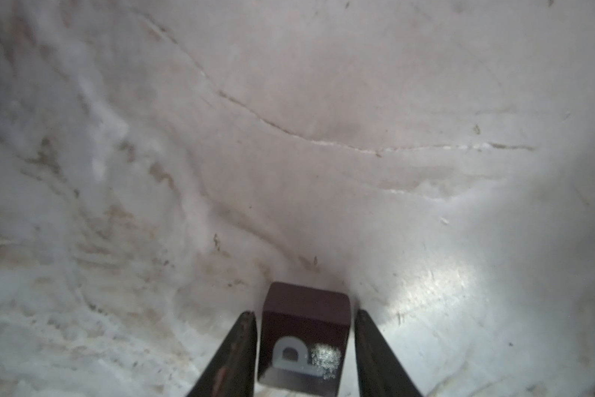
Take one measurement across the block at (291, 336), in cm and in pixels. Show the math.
Actual span ~ 2.9 cm
Edge pixels: (261, 331), (345, 347)
Span in pixels = sqrt((345 - 261)**2 + (347 - 331)**2) = 86 px
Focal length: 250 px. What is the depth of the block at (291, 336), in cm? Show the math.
Depth = focal length * actual span / span in pixels = 250 * 2.9 / 86 = 8.4 cm
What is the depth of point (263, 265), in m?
0.094
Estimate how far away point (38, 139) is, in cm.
9.2
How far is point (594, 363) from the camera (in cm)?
9.0
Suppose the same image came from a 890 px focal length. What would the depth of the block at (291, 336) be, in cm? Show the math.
Depth = focal length * actual span / span in pixels = 890 * 2.9 / 86 = 30.0 cm
